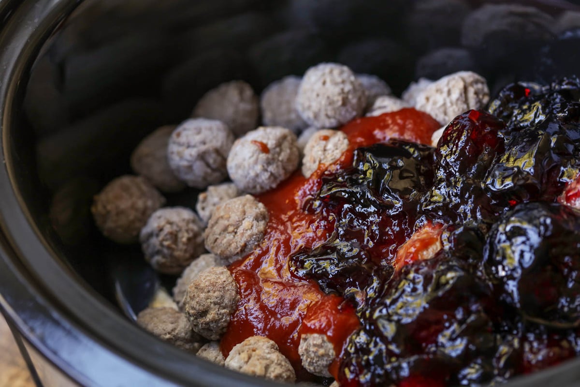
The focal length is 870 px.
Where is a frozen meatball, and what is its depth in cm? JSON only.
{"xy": [453, 96], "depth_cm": 31.6}
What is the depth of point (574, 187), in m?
0.27
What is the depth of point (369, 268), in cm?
27.5
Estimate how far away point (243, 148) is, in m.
0.31
